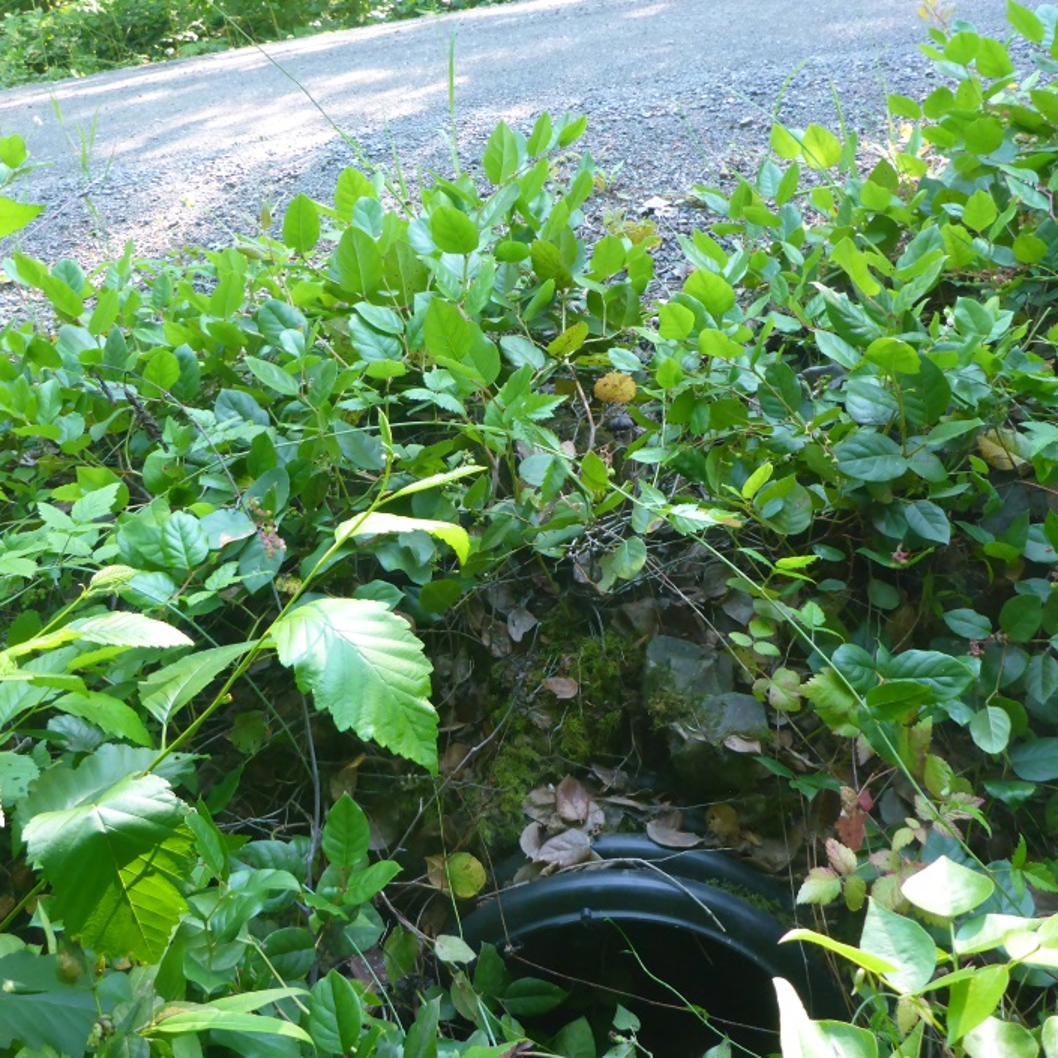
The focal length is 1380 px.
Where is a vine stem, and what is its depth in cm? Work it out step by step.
Pixel: (278, 617)
Endpoints: (149, 773), (389, 428)
Apparent size = √((389 - 149)² + (773 - 428)²) = 420 px
Physical size ≈ 31.0 cm
Depth = focal length · physical size / apparent size = 1380 · 31.0 / 420 = 101.9 cm
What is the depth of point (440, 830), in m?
1.420
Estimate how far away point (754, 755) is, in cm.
139.4
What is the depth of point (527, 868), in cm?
141.0
